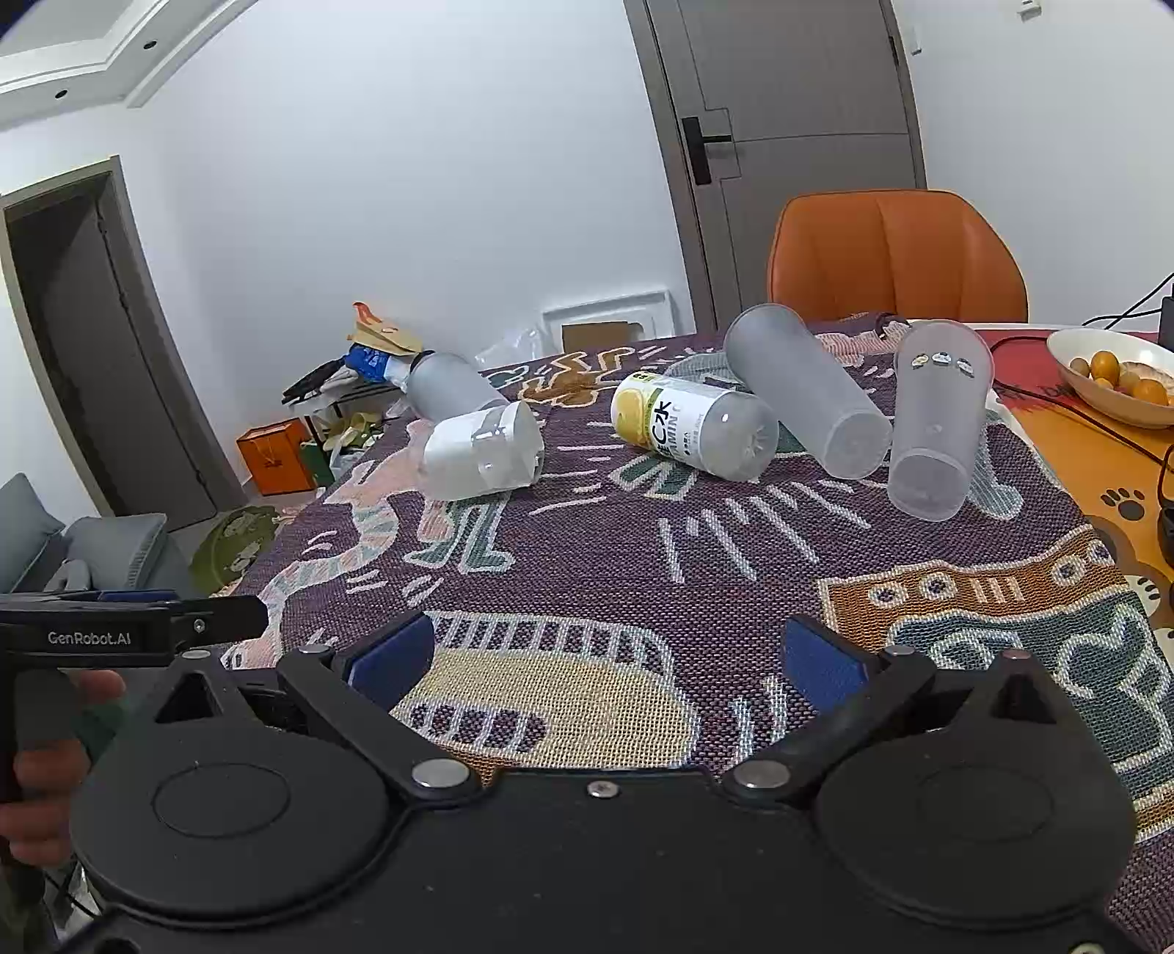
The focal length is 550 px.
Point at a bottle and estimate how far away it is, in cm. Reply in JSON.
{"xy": [719, 432], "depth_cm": 36.0}
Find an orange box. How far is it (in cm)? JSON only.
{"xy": [266, 448], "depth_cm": 225.2}
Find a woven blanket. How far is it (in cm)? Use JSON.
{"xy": [609, 607], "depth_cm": 31.0}
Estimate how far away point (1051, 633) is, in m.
0.201
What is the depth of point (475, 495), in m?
0.439
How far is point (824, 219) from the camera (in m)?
0.780
